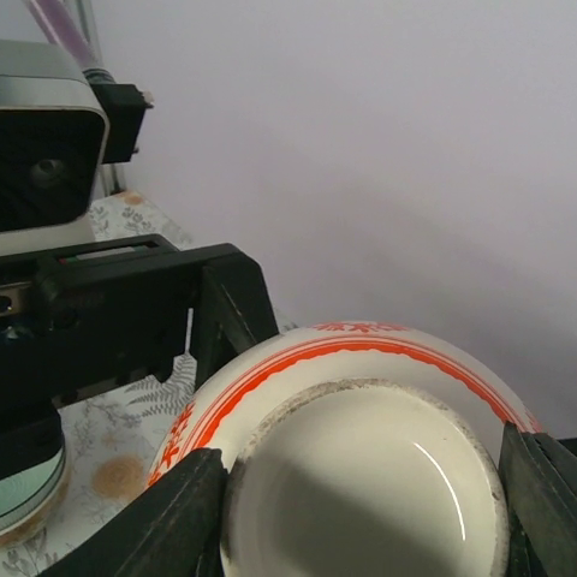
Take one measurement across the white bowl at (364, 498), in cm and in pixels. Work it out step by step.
Real size ~ 4.7 cm
Edge pixels: (231, 477), (497, 477)
Apparent size = 497 - 231 = 266 px
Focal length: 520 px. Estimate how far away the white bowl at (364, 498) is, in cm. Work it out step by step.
Depth = focal length * real size / apparent size = 520 * 4.7 / 266 = 9.2 cm
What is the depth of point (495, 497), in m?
0.088
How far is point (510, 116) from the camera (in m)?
0.344
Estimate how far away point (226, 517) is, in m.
0.089
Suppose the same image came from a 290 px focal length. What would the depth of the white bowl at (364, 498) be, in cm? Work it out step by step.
Depth = focal length * real size / apparent size = 290 * 4.7 / 266 = 5.1 cm
